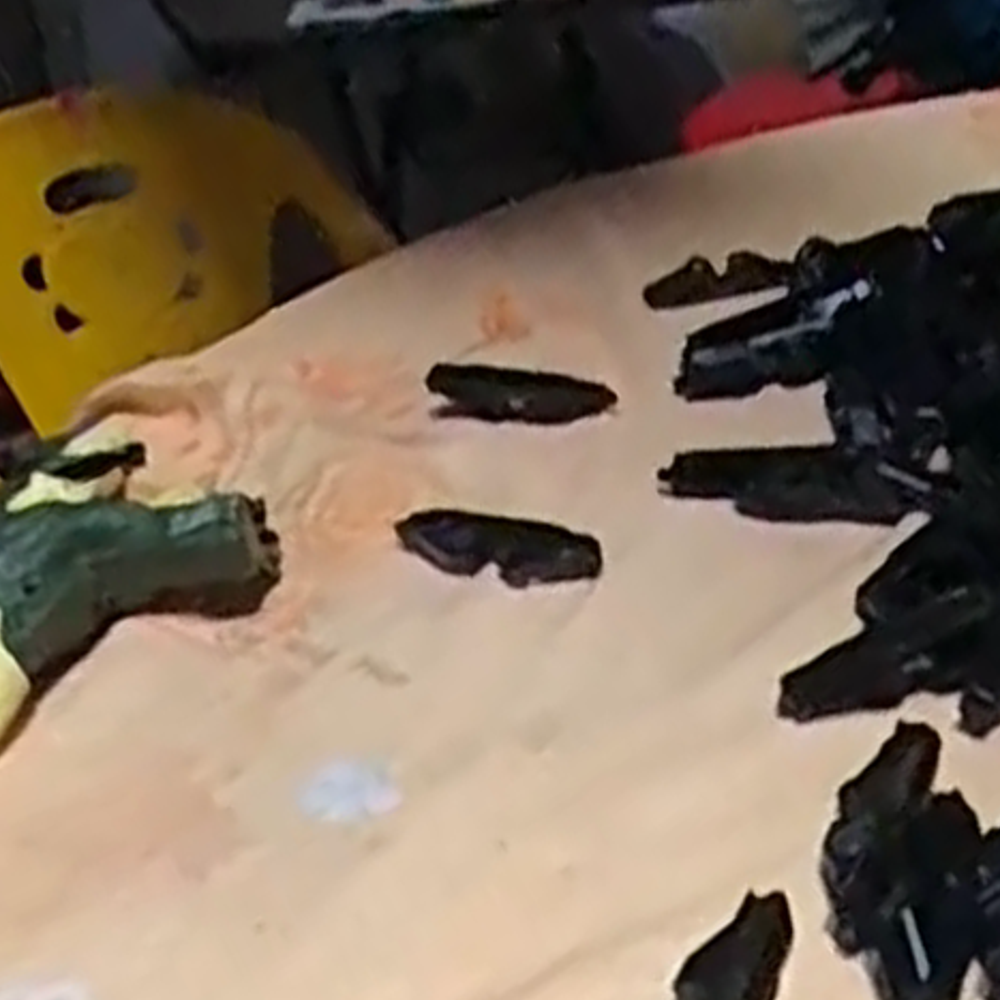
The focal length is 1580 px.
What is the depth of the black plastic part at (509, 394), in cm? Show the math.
Endpoints: (424, 383), (615, 404)
Physical span ≈ 8.8 cm
Span in the image = √((615 - 424)² + (404 - 383)²) = 192 px
Depth = focal length × physical span / span in the image = 1580 × 8.8 / 192 = 72.4 cm
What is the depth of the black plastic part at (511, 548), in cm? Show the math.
Endpoints: (396, 535), (602, 565)
Physical span ≈ 7.7 cm
Span in the image = √((602 - 396)² + (565 - 535)²) = 208 px
Depth = focal length × physical span / span in the image = 1580 × 7.7 / 208 = 58.5 cm
